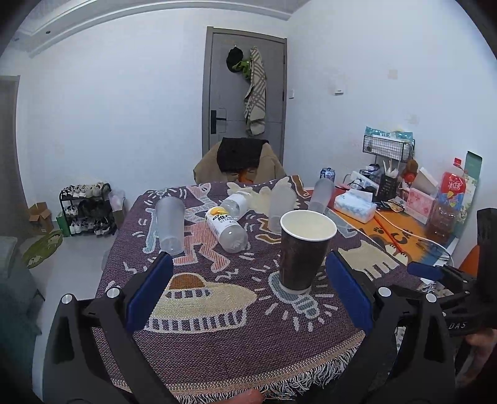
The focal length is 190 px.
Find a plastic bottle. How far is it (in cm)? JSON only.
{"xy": [232, 236], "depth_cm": 39.9}
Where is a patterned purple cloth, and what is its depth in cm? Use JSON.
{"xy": [223, 331], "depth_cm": 23.2}
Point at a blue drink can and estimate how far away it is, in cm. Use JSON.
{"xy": [326, 173], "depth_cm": 72.9}
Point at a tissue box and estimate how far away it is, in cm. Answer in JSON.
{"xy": [349, 204], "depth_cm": 58.7}
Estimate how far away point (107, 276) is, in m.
0.272
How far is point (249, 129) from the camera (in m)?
1.816
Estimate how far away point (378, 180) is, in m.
0.787
